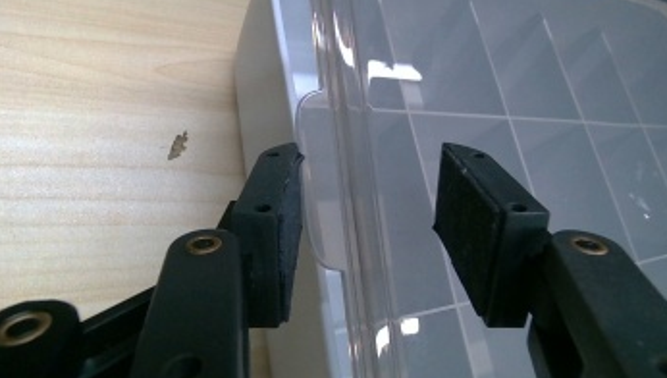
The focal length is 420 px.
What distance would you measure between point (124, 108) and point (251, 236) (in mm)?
140

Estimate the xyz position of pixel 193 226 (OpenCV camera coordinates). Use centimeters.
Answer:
(-6.0, 1.6, 18.2)

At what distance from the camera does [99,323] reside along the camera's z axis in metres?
0.064

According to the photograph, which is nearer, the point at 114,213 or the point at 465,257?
the point at 465,257

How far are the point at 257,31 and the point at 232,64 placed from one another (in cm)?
5.8

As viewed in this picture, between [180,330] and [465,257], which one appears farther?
[465,257]

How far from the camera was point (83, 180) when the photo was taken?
17.0cm

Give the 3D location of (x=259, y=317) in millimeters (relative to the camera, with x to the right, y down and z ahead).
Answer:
(-15, 25, 84)

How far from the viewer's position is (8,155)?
16.2 cm

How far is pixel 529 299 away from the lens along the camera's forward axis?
0.079m

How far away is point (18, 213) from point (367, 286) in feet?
0.454

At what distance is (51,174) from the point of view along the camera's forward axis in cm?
16.6

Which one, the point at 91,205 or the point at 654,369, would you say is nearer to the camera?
the point at 654,369

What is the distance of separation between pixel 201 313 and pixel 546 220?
0.060 meters

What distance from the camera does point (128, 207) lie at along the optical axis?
17.3 centimetres

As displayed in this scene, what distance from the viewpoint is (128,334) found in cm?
6.7

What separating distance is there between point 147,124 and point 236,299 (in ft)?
0.495

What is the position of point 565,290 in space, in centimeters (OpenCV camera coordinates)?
(3.6, 1.6, 6.5)

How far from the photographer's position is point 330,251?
0.101 m

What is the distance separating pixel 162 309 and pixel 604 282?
65 mm

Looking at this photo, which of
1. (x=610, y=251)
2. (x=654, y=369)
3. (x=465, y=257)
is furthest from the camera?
(x=465, y=257)

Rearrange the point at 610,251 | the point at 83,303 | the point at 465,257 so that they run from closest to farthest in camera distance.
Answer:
the point at 610,251 → the point at 465,257 → the point at 83,303

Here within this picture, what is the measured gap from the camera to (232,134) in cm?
20.3
